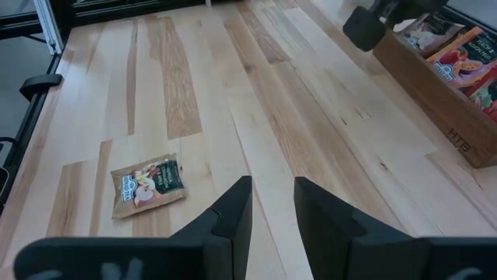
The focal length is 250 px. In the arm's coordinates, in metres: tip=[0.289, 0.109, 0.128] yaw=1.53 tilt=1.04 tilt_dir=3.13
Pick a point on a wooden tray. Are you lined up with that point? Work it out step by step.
Wooden tray: at (468, 127)
Going straight down, the gripper lands at: (268, 267)
Offset right in the image ≈ 0.227 m
Offset up in the image ≈ 0.131 m
Image right, in the arm's axes = (cos(yaw), sin(yaw)) = (cos(1.53), sin(1.53)) = (0.041, 0.999)
Image up, in the arm's axes = (-sin(yaw), cos(yaw)) = (-0.999, 0.041)
Move = offset right × image right + offset up × image up = 0.227 × (0.041, 0.999) + 0.131 × (-0.999, 0.041) = (-0.122, 0.232) m
Target = tip + move = (0.289, 0.109) + (-0.122, 0.232) = (0.167, 0.341) m
Length of the move = √((-0.122)² + 0.232²) = 0.262 m
Lined up (within 0.02 m)? 0.262 ≥ 0.02, so no
